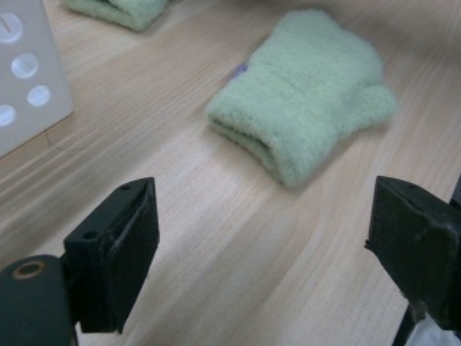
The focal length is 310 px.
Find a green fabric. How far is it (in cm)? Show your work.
Position in the image: (309, 95)
Edge pixels: (254, 53), (347, 134)
Span in the image = √((347 − 254)² + (134 − 53)²) = 123 px
Physical span ≈ 6.8 cm
Depth = focal length × physical span ÷ span in the image = 310 × 6.8 ÷ 123 = 17.1 cm
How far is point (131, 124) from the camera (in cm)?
15.2
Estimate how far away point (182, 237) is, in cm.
12.8
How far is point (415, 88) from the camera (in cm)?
21.0
